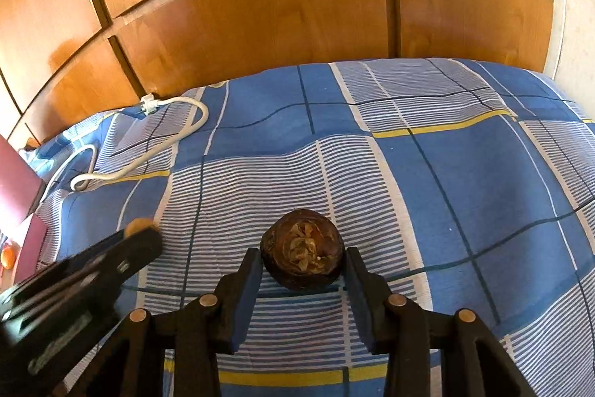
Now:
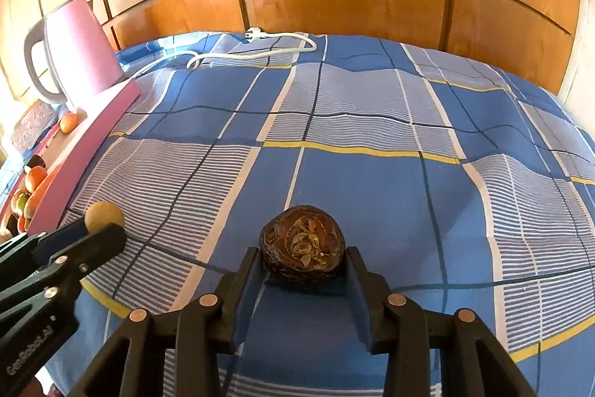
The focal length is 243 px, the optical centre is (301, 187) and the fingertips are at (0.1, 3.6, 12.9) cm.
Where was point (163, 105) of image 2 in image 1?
[63, 244]
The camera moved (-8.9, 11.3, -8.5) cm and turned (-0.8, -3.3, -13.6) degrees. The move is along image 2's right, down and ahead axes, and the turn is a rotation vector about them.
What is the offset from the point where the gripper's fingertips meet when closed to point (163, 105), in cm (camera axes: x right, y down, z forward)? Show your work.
Match in image 1: (63, 244)
Lens distortion: too large to triangulate
Estimated depth ≈ 25.6 cm
Right of the camera ≈ -17.4 cm
Down from the camera ≈ -10.3 cm
Offset = (right, down, depth) - fingertips = (-17.4, -10.3, 25.6) - (0.1, 3.6, 12.9) = (-17.5, -13.9, 12.7) cm
Would the fingertips close on that exact spot? no
